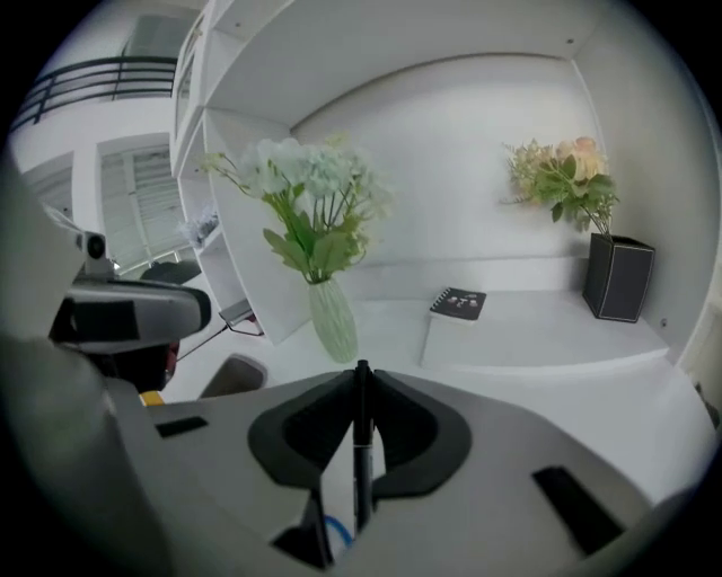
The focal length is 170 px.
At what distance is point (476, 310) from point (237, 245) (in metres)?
0.43

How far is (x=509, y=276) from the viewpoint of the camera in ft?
0.91

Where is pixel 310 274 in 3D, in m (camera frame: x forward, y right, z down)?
(0.202, -0.064, -0.016)

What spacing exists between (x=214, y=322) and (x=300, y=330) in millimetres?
701

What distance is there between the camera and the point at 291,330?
366 mm

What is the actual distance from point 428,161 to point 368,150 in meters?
0.13

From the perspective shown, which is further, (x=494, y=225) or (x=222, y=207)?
(x=494, y=225)

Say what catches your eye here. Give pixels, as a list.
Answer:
- thin black pen (362, 451)

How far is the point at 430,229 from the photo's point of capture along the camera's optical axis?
330 mm

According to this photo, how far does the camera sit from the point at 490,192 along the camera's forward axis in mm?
249

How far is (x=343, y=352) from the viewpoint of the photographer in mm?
234

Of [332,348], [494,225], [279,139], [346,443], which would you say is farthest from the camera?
[279,139]

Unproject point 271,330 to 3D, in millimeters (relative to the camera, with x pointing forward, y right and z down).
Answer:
(322, -191, 89)

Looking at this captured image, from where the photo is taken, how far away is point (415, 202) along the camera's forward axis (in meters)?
0.32

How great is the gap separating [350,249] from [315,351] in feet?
0.66

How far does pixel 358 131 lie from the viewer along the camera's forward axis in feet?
0.99

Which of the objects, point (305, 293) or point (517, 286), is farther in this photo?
point (305, 293)

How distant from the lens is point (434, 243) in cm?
33.7
